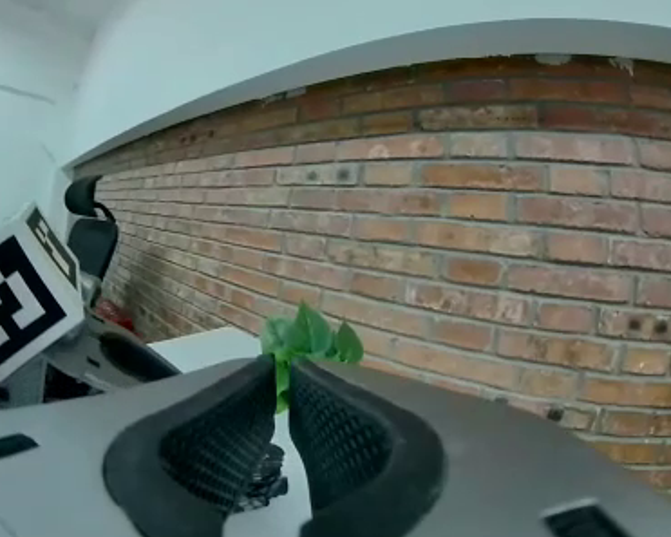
Input: quick q: point (462, 208) under 20 cm from the cam?
A: No
B: Yes
Output: A
Input: quick q: point (89, 194) under 40 cm from the cam?
A: Yes
B: No
Output: B
Input: quick q: point (283, 15) under 40 cm from the cam?
A: No
B: Yes
Output: A
